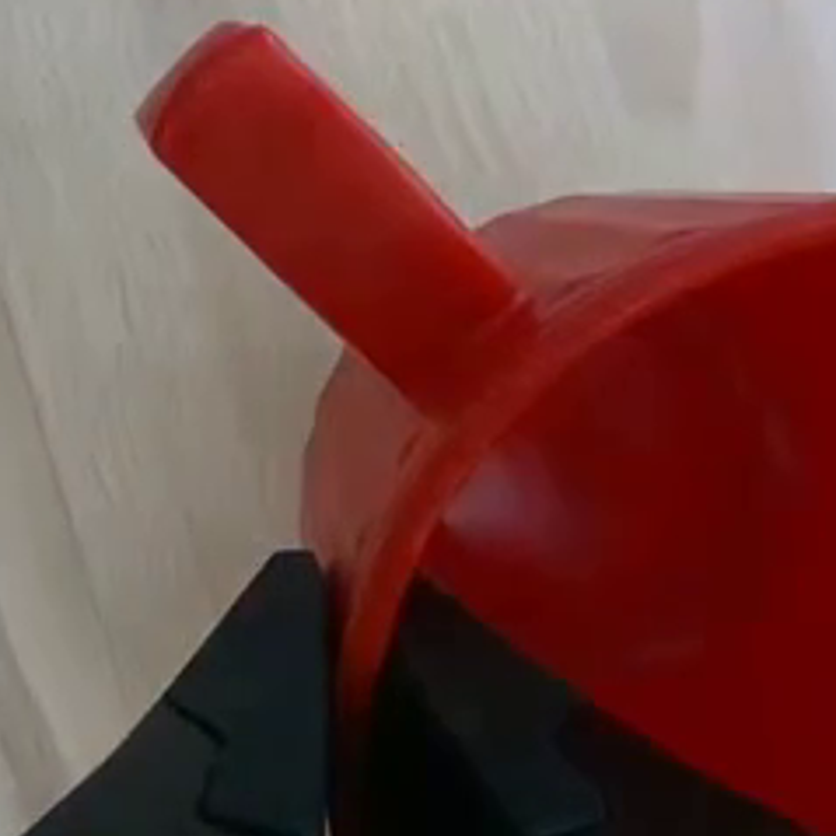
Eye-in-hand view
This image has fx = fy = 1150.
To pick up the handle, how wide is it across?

Around 1.4 cm.

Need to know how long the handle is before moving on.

Around 3.3 cm.

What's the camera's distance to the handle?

Around 9.2 cm.

